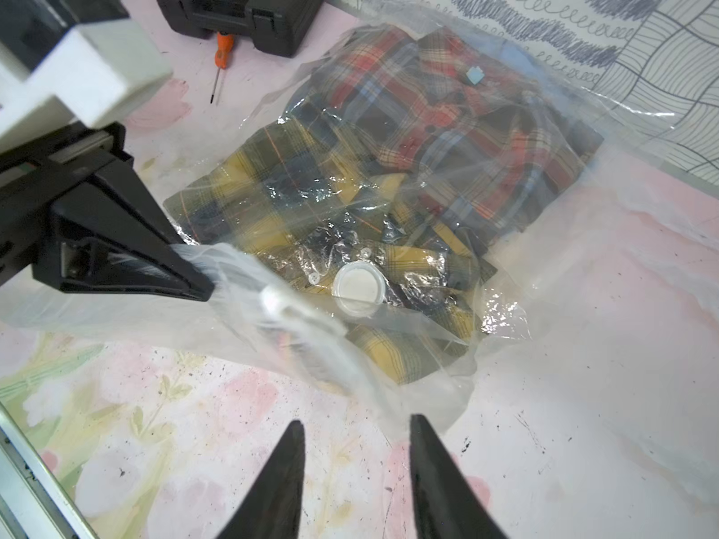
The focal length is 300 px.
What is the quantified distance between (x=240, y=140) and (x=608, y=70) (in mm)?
504

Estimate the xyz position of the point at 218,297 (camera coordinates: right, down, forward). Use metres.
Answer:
(-0.084, 0.015, 0.178)

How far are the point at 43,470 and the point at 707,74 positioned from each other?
0.815 meters

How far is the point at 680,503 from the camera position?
0.969 ft

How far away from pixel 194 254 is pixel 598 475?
403mm

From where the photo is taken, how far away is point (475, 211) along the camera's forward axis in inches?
12.99

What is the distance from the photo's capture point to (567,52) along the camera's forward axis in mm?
408

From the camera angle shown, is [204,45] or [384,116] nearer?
[384,116]

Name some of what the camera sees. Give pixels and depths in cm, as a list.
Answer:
- red plaid shirt (416, 93): 38.7 cm
- vacuum bag (438, 310): 31.0 cm
- folded yellow plaid shirt (252, 187): 36.4 cm

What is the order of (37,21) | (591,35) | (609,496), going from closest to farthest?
(37,21)
(609,496)
(591,35)

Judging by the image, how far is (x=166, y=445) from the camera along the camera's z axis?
0.309 m

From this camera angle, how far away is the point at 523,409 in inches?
12.62

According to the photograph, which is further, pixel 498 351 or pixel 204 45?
pixel 204 45

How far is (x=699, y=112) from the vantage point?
371 millimetres

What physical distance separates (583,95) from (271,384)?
0.549 meters

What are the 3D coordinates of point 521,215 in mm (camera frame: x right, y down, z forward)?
(174, -55, 330)

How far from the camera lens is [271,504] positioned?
6.3 cm

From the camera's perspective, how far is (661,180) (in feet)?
1.350
